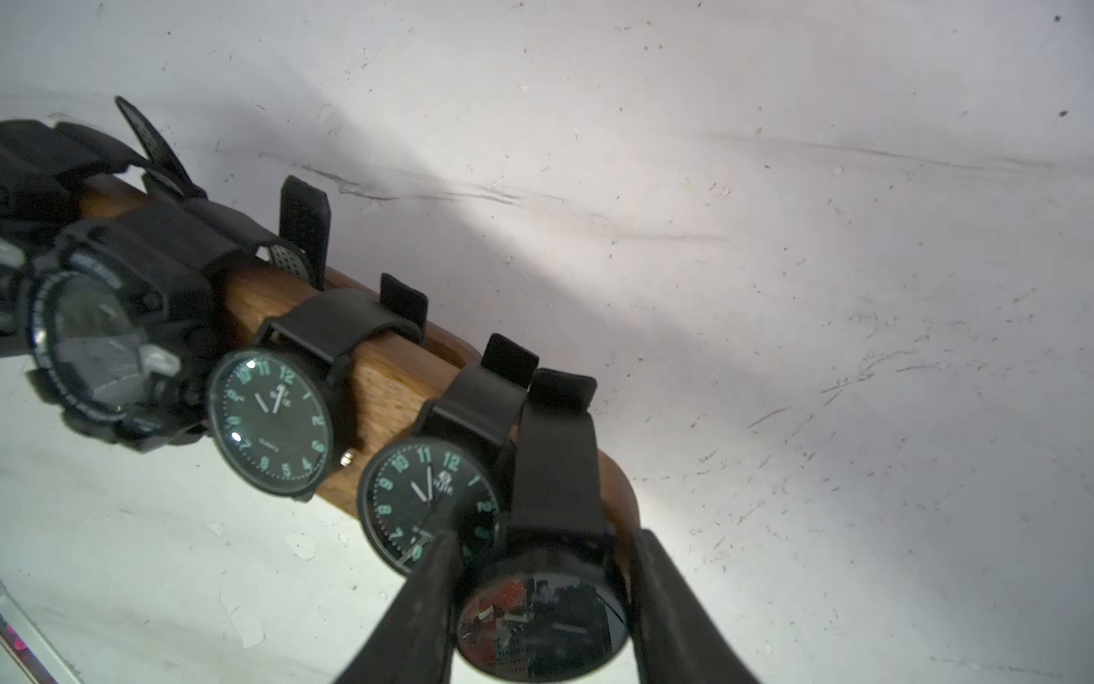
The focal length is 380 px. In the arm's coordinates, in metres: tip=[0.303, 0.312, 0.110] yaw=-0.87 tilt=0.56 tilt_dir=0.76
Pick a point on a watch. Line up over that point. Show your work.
Watch: pixel (541, 619)
Spot straight below the gripper: (542, 553)
Error right in the picture ≈ 0.001 m
Error up in the picture ≈ -0.007 m
Picture right, in the arm's axes = (cos(yaw), sin(yaw)) = (cos(-0.87), sin(-0.87)) = (0.645, -0.764)
Picture up, in the arm's axes = (-sin(yaw), cos(yaw)) = (0.764, 0.645)
Move = error right * picture right + error up * picture up = 0.001 * (0.645, -0.764) + (-0.007) * (0.764, 0.645) = (-0.005, -0.005) m
New position = tip + move = (0.303, 0.312) + (-0.005, -0.005) = (0.298, 0.307) m
Distance to move = sqrt((-0.005)^2 + (-0.005)^2) = 0.007 m
Lined up before moving (within 0.02 m)? 0.007 < 0.02, so yes
